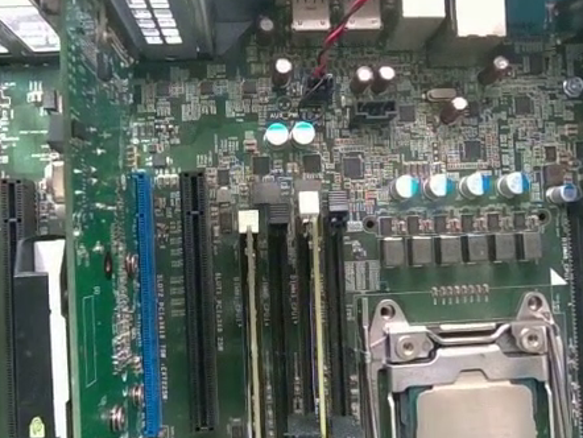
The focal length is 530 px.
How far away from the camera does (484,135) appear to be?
199mm

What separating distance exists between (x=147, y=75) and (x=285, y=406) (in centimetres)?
13.0

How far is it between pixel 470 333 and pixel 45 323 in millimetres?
142

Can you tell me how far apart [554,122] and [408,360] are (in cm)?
10.7

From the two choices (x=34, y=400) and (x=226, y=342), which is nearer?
(x=34, y=400)

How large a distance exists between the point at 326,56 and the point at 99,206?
0.101 m

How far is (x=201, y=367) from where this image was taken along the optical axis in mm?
180

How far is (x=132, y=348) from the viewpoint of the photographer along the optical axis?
160mm

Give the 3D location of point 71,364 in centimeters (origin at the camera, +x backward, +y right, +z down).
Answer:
(-11.5, -4.9, 3.3)

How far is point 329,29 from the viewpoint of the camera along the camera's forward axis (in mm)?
184

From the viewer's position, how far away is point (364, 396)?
0.611 ft

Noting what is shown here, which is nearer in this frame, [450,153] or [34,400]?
[34,400]

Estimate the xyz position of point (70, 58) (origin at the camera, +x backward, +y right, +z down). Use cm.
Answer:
(-12.1, -5.1, -3.7)

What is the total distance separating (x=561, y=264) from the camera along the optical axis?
7.76 inches

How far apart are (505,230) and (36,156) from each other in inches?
6.87

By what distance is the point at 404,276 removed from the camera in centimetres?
19.3

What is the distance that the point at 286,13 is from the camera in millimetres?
188

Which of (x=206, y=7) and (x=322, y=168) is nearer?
(x=206, y=7)

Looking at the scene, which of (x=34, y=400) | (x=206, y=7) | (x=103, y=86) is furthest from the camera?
(x=206, y=7)

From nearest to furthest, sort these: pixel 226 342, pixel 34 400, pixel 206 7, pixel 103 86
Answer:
pixel 34 400 → pixel 103 86 → pixel 206 7 → pixel 226 342

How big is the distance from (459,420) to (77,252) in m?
0.142

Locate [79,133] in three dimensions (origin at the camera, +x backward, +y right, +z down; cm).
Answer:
(-12.4, -5.0, -2.0)

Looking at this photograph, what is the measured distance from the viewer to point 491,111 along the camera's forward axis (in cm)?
20.0
